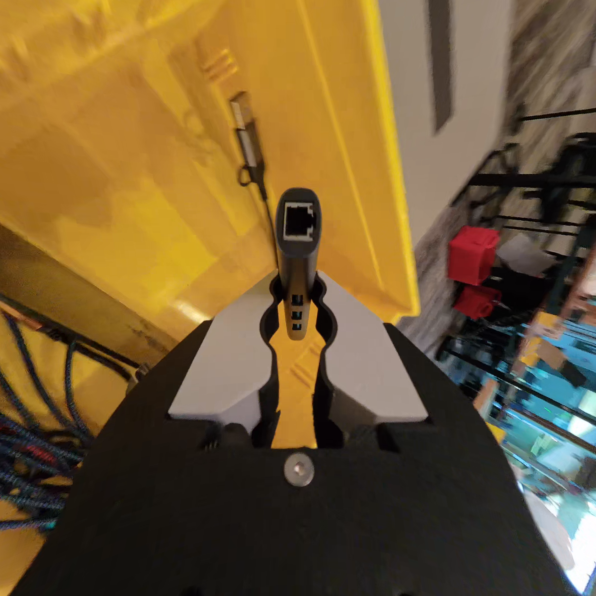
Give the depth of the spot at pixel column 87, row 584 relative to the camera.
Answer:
3.7cm
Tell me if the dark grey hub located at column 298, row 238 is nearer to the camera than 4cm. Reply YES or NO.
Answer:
NO
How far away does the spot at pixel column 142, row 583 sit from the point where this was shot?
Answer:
3.7cm
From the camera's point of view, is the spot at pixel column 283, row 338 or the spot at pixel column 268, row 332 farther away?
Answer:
The spot at pixel column 283, row 338
